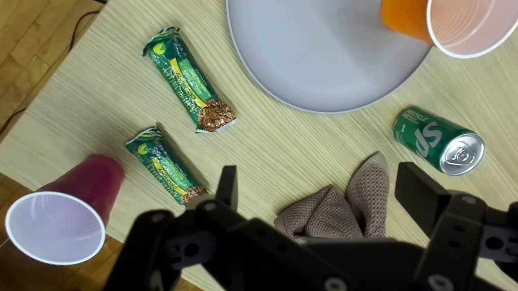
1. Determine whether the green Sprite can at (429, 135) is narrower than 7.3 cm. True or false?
true
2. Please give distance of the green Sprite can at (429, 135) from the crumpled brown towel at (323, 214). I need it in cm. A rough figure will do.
17 cm
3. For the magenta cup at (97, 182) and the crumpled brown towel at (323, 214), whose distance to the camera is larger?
the crumpled brown towel
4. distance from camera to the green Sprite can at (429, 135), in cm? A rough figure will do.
35 cm
